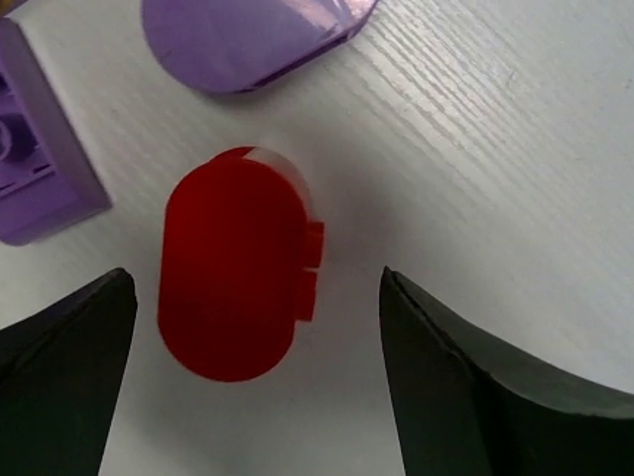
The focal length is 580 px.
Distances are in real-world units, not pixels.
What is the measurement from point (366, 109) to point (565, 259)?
78mm

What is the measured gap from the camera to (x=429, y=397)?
0.338 feet

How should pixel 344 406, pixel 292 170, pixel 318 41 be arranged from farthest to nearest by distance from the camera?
pixel 344 406
pixel 292 170
pixel 318 41

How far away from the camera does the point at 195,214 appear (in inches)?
5.88

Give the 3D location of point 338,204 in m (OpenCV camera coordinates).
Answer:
(0.007, -0.011, 0.180)

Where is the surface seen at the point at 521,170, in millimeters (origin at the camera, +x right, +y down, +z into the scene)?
(62, -20, 177)

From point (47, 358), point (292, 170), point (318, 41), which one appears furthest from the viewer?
point (292, 170)

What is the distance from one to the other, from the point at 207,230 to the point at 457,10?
9.5 centimetres

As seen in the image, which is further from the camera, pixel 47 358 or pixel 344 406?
pixel 344 406

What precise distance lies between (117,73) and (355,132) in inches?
2.96

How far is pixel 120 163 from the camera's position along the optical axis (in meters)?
0.178

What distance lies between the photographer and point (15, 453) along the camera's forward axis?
0.267 feet

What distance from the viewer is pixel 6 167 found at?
0.162 metres

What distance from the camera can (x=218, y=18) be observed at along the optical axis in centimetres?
13.7

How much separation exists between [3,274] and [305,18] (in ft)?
0.436

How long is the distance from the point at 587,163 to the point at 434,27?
6.2 centimetres

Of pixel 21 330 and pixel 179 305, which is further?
pixel 179 305

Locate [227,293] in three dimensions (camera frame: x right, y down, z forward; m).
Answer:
(-0.024, 0.015, 0.154)

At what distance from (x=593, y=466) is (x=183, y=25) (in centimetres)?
12.6

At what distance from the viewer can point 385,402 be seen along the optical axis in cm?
19.7

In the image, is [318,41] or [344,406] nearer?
[318,41]

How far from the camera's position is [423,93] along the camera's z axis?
6.75 inches

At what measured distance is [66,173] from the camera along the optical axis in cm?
15.9
